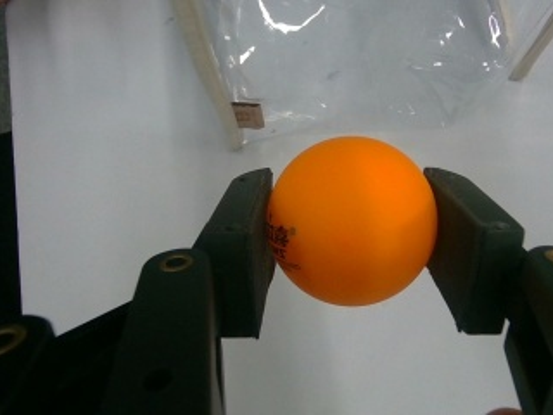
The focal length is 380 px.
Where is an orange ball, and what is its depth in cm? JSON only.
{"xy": [353, 203], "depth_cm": 8.5}
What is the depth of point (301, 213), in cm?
8.8
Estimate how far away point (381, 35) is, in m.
0.297
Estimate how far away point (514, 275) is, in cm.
7.7
